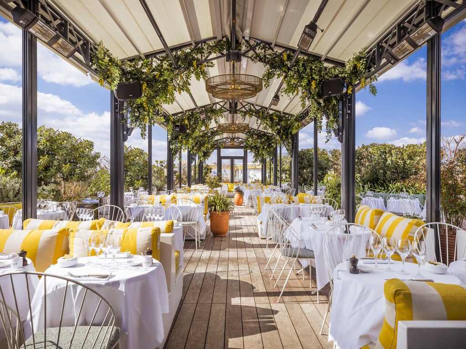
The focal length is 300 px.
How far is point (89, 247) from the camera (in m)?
2.289
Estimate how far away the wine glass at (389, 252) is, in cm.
231.9
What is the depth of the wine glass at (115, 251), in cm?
229.7
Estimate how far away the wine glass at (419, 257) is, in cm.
221.7
